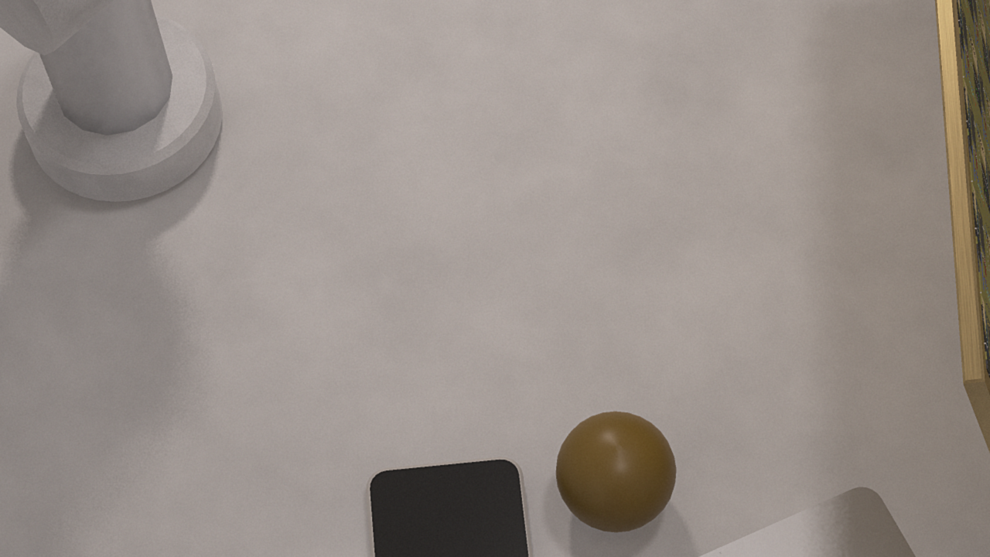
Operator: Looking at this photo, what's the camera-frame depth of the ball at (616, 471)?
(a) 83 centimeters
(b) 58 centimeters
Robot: a
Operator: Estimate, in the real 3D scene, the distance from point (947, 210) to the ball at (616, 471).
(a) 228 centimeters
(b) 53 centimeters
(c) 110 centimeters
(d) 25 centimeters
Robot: d
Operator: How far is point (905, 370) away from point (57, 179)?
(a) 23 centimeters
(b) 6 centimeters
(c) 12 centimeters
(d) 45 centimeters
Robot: d
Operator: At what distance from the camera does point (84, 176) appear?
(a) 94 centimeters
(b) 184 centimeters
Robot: a
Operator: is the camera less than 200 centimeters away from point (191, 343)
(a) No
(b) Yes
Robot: b
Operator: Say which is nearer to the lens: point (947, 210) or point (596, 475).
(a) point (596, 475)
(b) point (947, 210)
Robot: a
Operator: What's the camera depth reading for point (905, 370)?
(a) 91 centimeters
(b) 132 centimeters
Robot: a
